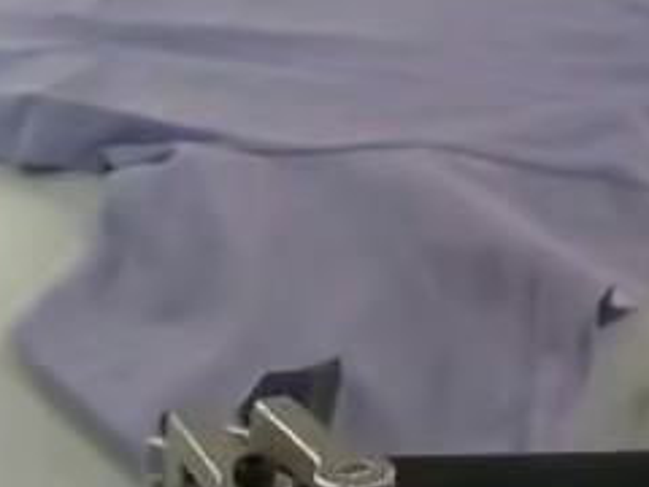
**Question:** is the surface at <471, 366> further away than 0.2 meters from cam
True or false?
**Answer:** True

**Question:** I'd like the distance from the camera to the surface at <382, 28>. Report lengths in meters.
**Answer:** 0.425 meters

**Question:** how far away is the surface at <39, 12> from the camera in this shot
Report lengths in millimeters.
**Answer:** 477 millimeters

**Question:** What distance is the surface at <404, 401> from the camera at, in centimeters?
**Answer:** 25.0 centimeters

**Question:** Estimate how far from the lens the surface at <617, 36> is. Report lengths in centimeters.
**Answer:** 39.6 centimeters

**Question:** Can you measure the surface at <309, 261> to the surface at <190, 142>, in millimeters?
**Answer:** 88 millimeters

